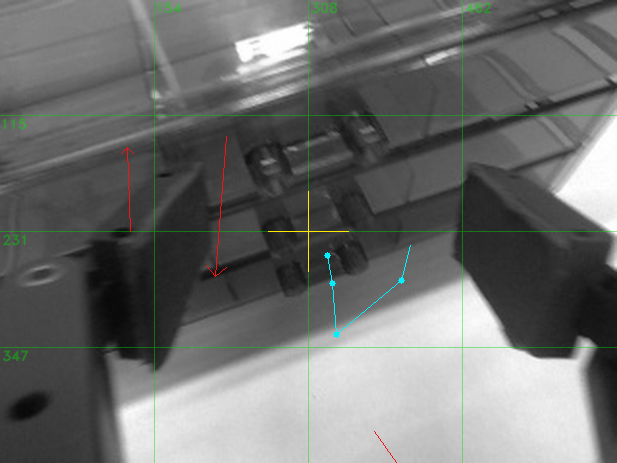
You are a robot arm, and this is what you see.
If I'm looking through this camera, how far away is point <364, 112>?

0.110 metres.

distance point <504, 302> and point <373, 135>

0.050 metres.

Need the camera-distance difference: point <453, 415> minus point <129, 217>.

0.072 metres.

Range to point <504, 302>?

0.093 metres.

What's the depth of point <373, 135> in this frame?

0.106 metres.

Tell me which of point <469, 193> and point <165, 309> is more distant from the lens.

Point <469, 193>.

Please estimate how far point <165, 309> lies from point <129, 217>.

0.019 metres.

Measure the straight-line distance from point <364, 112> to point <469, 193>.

0.034 metres.

